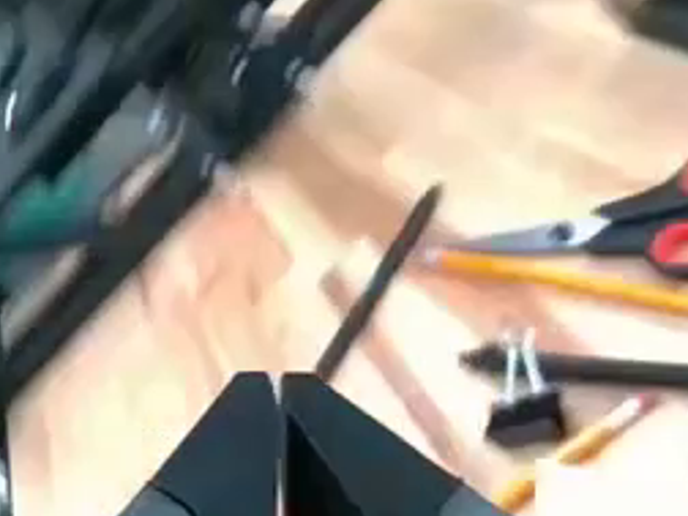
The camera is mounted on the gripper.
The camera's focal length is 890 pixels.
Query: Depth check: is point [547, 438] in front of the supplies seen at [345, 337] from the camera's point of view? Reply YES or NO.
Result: YES
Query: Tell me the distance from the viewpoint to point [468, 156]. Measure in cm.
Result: 54.7 cm
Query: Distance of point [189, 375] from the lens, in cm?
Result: 61.6 cm
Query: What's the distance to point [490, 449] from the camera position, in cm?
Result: 41.6 cm
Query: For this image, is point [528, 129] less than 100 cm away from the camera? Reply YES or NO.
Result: YES
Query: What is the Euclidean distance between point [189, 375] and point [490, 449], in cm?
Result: 26.5 cm
